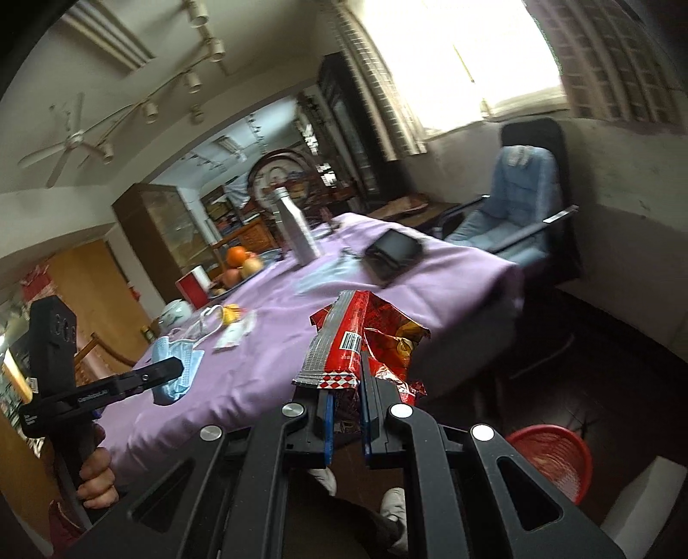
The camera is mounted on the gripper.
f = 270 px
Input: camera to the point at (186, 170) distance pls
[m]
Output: Estimated at 3.338 meters.
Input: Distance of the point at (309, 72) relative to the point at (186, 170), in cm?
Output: Straight line: 255.9 centimeters.
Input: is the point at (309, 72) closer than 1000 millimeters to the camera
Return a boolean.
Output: False
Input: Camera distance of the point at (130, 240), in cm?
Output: Approximately 220.8 centimeters.
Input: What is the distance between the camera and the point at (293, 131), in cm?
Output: Around 426.4 centimeters.
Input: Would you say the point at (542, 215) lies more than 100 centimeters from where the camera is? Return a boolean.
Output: False
